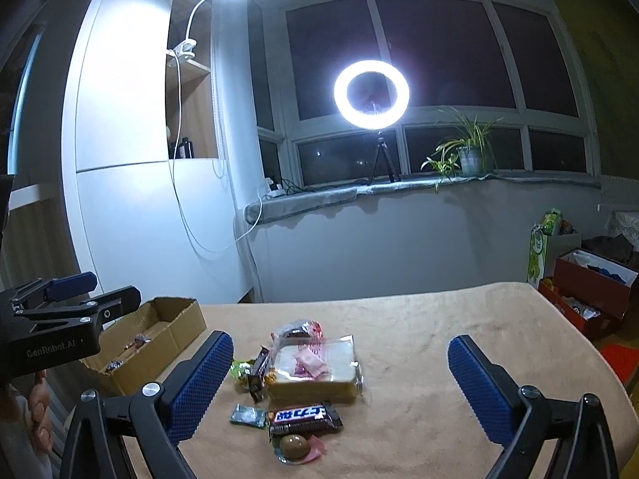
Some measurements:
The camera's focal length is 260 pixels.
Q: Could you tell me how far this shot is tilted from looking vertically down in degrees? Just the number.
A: 78
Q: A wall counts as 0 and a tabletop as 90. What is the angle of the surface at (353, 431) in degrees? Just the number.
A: 90
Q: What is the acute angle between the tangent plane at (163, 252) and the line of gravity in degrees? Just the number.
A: 1
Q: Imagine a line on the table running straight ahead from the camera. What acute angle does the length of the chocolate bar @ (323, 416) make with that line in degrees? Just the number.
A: 71
